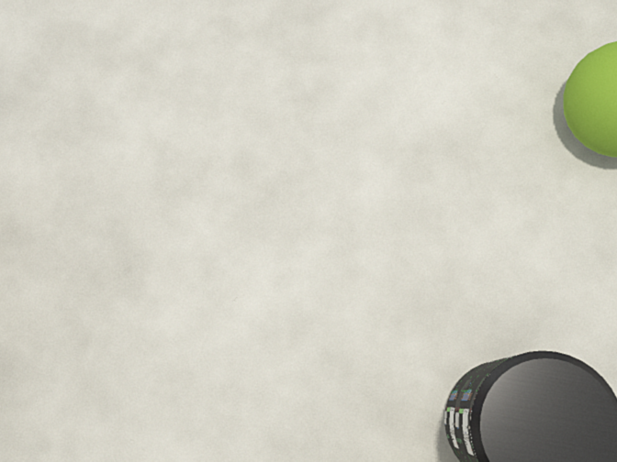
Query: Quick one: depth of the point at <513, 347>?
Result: 48.3 centimetres.
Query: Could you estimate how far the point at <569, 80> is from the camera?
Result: 47.8 centimetres.
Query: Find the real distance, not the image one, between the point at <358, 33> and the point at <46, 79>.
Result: 21.9 centimetres.
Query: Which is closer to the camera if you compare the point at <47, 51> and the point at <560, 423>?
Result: The point at <560, 423>.
